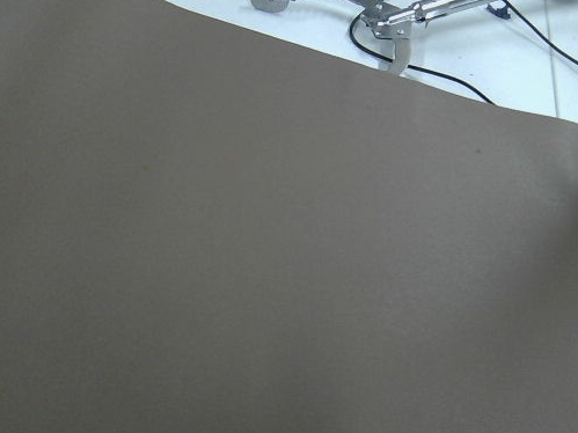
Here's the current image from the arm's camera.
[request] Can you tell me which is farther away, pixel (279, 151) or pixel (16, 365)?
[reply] Pixel (279, 151).
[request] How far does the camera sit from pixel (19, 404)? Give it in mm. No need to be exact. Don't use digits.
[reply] One hundred eighty millimetres.
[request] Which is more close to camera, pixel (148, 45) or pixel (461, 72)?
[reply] Pixel (148, 45).
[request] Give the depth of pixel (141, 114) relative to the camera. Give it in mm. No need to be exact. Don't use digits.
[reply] Two hundred sixty-four millimetres.
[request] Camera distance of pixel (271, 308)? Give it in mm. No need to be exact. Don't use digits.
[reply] Two hundred seventeen millimetres.
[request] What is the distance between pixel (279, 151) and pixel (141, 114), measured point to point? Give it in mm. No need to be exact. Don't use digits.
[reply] Sixty-eight millimetres.
